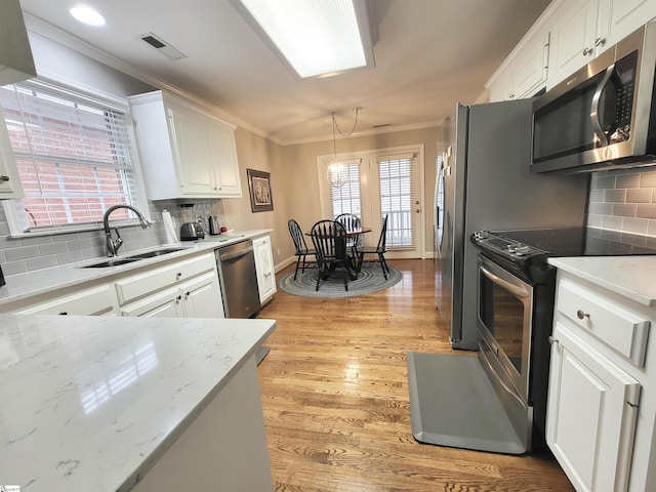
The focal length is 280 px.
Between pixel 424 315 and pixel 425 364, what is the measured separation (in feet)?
2.77

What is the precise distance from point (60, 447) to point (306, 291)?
3.29 meters

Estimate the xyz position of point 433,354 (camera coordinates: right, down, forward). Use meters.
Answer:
(0.78, 0.80, 2.05)

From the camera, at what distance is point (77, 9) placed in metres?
1.63

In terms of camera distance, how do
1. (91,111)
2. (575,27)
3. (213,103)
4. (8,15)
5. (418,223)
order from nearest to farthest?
(8,15)
(575,27)
(91,111)
(213,103)
(418,223)

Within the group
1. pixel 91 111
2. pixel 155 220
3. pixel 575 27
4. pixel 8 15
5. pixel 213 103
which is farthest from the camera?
pixel 213 103

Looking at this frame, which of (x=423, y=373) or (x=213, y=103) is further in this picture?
(x=213, y=103)

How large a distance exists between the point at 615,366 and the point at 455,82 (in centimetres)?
319

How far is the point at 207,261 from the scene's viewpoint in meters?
2.30

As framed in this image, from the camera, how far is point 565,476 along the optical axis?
1171 mm

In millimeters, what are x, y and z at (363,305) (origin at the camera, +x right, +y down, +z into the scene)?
(391, 664, 3057)

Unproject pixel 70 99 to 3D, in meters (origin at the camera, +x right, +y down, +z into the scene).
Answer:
(-1.79, -1.02, 1.92)

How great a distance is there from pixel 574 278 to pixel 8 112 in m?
2.92

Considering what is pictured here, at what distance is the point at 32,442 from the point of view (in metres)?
0.38

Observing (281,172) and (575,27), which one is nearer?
(575,27)

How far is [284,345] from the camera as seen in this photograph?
234 cm

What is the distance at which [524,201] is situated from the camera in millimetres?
1781

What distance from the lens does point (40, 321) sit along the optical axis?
828mm

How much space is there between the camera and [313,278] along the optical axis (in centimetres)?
425

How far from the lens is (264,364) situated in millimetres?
2084

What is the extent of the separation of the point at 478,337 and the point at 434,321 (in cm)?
63

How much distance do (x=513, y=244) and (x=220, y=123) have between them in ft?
9.60

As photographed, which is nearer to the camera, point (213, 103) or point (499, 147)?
point (499, 147)
